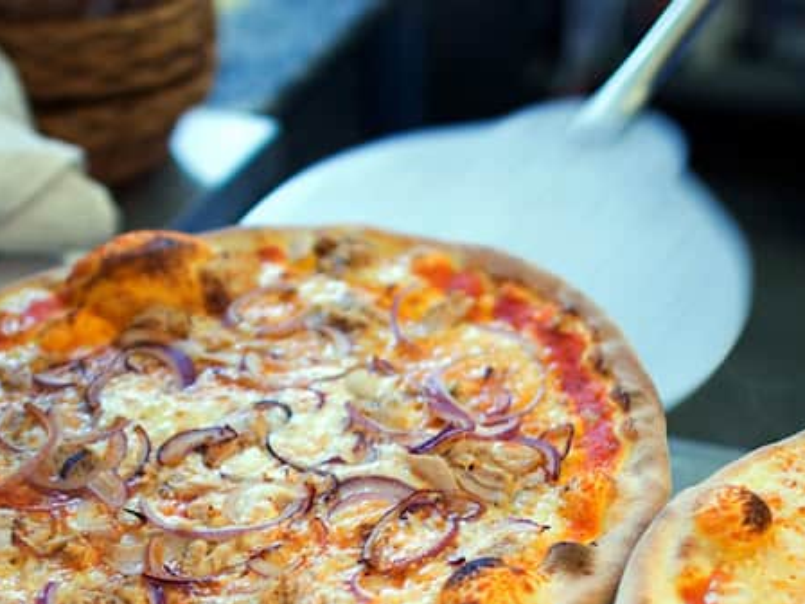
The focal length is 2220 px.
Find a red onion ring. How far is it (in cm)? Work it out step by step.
Location: (229, 529)
Opposite edges: (150, 524), (313, 502)
Size in pixels = sqrt((313 - 150)^2 + (524 - 502)^2) = 164 px
Actual size ≈ 6.1 cm
Distance = focal length * actual size / size in pixels = 2220 * 6.1 / 164 = 82.6 cm
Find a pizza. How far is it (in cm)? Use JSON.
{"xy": [230, 495], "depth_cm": 83.3}
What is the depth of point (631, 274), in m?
1.043
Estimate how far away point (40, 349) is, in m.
0.921
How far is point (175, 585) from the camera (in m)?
0.787
